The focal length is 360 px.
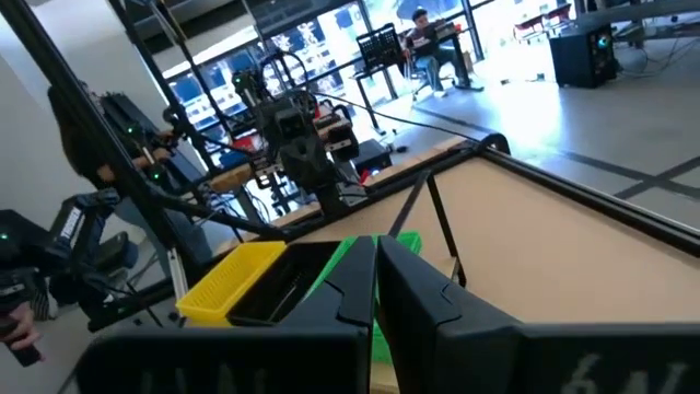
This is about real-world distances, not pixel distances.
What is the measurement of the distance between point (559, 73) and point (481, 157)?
3.293 m

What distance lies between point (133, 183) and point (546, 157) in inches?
100.72

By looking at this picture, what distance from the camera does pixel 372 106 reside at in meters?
4.476

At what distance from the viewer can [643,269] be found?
0.407 meters

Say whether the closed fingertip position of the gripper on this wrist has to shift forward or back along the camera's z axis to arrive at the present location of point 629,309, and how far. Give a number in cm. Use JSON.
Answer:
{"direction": "forward", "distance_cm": 26.2}

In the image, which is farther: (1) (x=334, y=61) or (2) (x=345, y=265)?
(1) (x=334, y=61)

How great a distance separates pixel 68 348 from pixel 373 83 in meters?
3.936

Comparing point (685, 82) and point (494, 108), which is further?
point (494, 108)

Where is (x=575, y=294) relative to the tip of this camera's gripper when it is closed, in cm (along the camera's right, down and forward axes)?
(25.5, 9.8, 30.2)

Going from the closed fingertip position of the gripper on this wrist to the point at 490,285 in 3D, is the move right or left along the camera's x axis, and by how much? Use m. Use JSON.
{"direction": "right", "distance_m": 0.180}

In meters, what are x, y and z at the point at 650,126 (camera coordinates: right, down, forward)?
(1.972, -0.448, 2.294)

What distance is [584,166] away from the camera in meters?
2.205

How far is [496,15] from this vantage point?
170.78 inches

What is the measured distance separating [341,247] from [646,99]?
319.0cm

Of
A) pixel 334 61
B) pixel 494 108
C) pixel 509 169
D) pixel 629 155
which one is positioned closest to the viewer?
pixel 509 169

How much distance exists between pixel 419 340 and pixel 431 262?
51.4 centimetres

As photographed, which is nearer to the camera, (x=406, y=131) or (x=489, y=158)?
(x=489, y=158)

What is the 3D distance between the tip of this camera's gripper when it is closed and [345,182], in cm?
74.9

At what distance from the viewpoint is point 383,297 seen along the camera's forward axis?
9.3 centimetres

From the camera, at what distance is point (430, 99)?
5.025 metres

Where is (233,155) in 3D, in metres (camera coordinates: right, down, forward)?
(-0.654, -0.222, 2.019)

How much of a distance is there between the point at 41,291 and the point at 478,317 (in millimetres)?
939

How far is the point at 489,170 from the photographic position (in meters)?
0.760

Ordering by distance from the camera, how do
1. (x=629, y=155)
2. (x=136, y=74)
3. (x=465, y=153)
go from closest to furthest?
(x=465, y=153)
(x=629, y=155)
(x=136, y=74)

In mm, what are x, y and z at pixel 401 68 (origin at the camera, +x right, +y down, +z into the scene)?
(660, -1565, 4384)

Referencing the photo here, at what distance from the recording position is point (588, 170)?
2151 mm

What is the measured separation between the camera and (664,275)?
0.390 m
